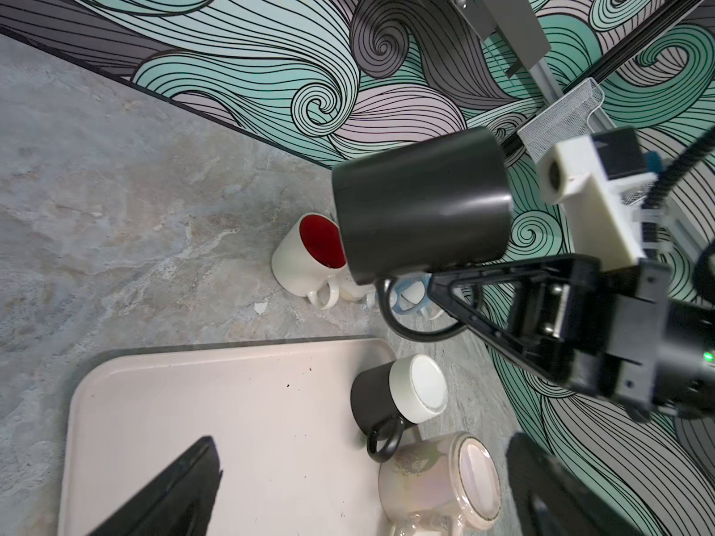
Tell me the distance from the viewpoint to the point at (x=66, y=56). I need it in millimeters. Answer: Approx. 401 millimeters
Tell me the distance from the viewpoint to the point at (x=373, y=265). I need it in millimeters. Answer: Approx. 184 millimeters
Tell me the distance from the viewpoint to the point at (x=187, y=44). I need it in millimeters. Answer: Approx. 444 millimeters
